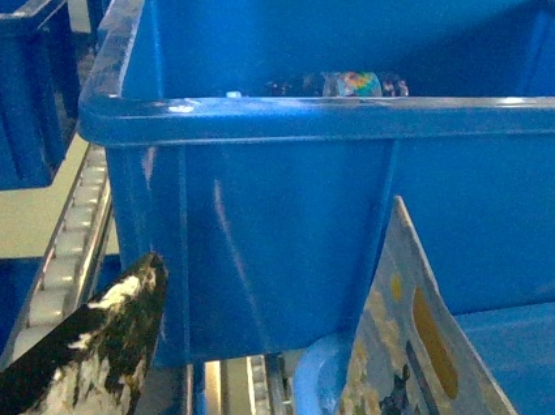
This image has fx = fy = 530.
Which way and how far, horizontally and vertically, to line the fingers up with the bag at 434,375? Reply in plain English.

The move is 2.4 cm right and 9.6 cm down.

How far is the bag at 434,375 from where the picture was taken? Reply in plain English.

18.9 cm.

